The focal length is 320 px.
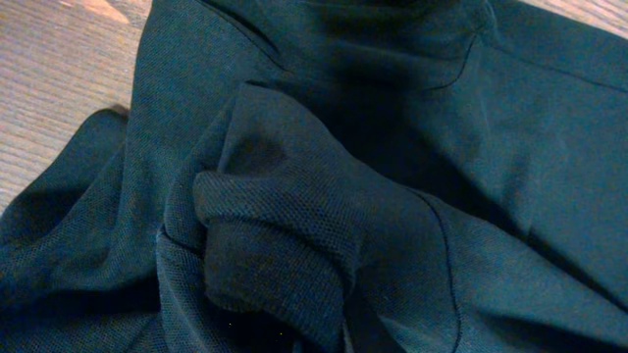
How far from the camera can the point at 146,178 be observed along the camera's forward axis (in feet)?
0.470

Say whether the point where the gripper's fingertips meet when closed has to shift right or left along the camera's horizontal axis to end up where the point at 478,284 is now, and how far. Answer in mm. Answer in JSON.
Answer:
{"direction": "right", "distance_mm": 83}

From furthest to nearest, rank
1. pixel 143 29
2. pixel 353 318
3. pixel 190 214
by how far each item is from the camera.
pixel 143 29 → pixel 190 214 → pixel 353 318

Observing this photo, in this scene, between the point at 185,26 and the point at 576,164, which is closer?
the point at 185,26

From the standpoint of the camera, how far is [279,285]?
71mm

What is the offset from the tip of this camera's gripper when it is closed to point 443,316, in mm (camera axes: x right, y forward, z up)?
(59, 51, -31)

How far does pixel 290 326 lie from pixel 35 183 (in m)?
0.158

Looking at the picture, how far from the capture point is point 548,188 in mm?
193

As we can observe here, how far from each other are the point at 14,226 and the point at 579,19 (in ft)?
1.089

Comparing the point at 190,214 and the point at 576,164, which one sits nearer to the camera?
the point at 190,214

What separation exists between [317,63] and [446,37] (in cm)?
7.6

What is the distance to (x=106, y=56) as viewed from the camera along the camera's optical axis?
0.538 ft

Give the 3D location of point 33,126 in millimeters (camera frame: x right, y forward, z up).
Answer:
(-143, 160, 26)

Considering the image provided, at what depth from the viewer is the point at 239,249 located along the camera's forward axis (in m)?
0.076

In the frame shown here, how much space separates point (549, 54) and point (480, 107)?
2.34 inches

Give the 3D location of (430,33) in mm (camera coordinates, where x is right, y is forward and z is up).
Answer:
(63, 177, 80)

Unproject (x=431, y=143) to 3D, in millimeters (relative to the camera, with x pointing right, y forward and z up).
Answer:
(65, 180, 19)

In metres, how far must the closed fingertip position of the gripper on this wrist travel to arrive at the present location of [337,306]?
0.023

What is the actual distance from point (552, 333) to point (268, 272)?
20.1 cm

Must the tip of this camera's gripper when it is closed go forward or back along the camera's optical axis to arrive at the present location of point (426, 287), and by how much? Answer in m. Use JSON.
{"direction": "forward", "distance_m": 0.049}

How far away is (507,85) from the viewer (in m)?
0.189

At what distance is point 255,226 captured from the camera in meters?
0.077

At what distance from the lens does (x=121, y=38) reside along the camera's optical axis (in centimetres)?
16.5

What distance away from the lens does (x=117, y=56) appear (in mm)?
165

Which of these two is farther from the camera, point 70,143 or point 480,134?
point 480,134

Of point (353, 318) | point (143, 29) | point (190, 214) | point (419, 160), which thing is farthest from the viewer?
point (419, 160)

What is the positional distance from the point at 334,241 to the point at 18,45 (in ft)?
0.632
